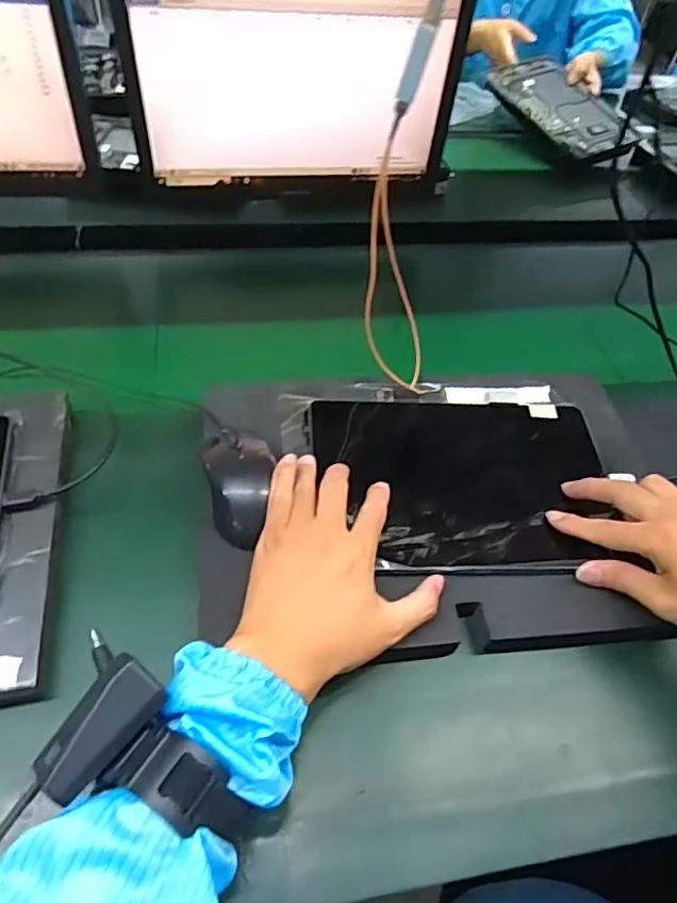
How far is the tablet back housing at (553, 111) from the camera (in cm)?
102.9
